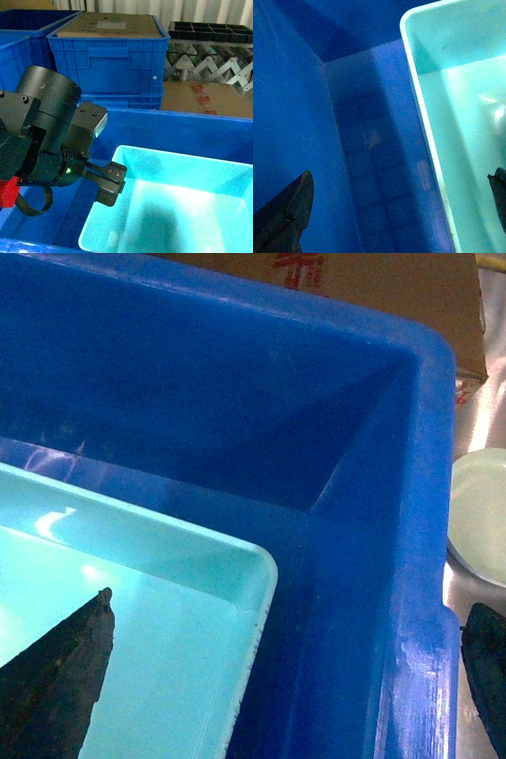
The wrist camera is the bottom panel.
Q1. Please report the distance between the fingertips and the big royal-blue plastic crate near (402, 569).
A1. 1.8 in

